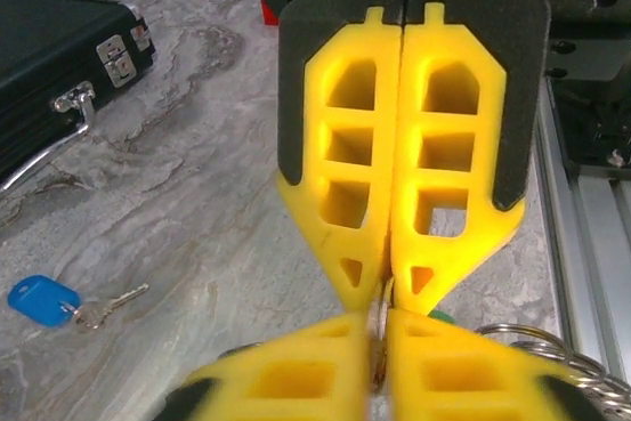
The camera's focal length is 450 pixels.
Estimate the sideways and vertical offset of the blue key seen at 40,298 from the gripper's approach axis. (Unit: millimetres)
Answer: Left: 194 mm; down: 109 mm.
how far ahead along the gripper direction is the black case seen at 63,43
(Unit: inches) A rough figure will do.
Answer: 11 in.
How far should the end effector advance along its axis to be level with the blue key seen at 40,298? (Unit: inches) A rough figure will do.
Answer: 5 in.
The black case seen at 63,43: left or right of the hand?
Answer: Left.
